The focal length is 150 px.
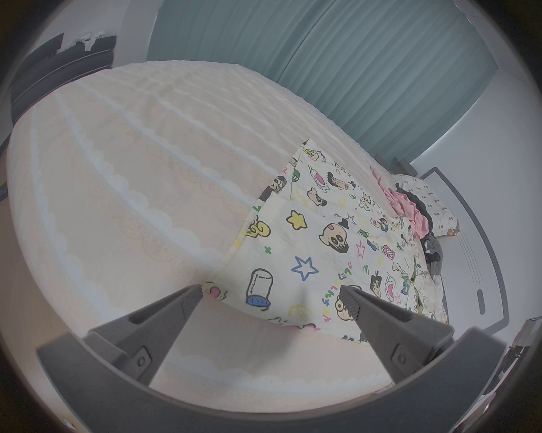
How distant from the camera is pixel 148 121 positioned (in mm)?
151

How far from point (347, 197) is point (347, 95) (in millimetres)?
1381

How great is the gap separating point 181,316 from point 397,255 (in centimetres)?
42.8

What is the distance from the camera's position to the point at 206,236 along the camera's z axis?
12.1 cm

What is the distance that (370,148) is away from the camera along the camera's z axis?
1.318 meters

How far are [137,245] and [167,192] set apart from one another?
57 mm

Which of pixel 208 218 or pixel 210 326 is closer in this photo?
pixel 210 326

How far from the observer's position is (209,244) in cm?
11.8

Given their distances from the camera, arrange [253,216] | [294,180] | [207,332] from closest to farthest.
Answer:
[207,332], [253,216], [294,180]

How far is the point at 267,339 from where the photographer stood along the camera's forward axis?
0.322ft

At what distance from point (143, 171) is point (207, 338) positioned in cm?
16.3

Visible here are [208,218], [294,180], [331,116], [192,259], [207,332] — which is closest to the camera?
[207,332]

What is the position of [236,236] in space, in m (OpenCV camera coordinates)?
(-0.032, 0.018, 0.135)

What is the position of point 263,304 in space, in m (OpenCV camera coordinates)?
(-0.006, 0.069, 0.106)

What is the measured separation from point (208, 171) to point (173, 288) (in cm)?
12.6

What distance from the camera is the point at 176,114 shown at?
18.5cm

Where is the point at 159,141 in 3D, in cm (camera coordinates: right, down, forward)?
(-14.0, -9.5, 14.5)

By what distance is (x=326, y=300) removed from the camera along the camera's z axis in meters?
0.134

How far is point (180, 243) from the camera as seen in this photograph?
0.352ft

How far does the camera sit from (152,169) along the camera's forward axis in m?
0.124

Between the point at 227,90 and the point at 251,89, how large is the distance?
0.550 ft

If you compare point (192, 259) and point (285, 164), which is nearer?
point (192, 259)
